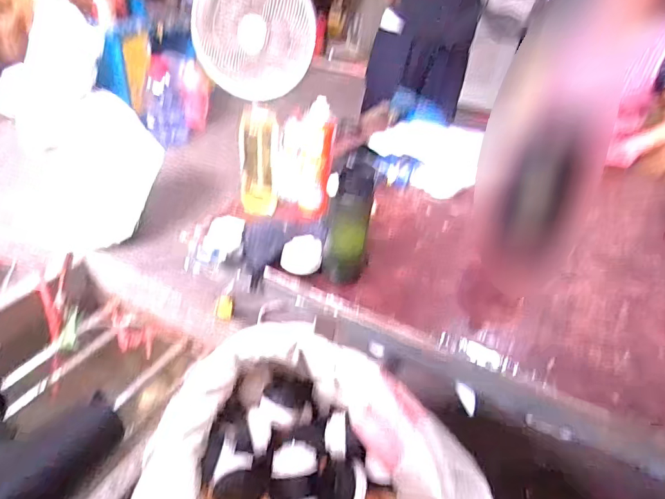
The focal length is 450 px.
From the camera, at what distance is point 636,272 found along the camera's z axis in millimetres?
873

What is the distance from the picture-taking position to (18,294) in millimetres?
932

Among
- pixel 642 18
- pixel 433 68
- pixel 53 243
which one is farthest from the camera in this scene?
pixel 53 243

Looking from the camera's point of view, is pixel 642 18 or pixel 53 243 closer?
pixel 642 18

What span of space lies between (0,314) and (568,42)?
1790 millimetres

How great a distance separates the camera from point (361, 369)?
0.64 m

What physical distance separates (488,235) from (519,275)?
5.18 inches

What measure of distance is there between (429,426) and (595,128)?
1.26m

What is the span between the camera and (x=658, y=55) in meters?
1.33

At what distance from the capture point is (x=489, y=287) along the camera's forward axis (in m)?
0.80

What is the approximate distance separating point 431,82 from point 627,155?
748 millimetres

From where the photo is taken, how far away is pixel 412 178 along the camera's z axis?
109.7 centimetres

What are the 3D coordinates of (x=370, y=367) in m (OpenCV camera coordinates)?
(0.055, 0.169, 0.636)

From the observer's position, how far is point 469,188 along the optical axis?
1080 millimetres

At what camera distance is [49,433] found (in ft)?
2.25

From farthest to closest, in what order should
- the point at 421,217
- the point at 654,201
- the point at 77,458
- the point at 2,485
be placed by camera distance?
1. the point at 654,201
2. the point at 421,217
3. the point at 77,458
4. the point at 2,485

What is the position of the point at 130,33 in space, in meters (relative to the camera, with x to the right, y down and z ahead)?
(-1.108, -1.182, 2.439)

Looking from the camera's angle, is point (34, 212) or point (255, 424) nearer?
point (255, 424)

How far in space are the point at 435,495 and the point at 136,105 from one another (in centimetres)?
270.4

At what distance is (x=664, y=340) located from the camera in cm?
73.0

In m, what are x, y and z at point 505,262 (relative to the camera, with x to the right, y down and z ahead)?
(0.335, 0.024, 0.860)

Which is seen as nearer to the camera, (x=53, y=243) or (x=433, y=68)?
(x=433, y=68)

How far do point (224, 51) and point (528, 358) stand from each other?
3.816ft
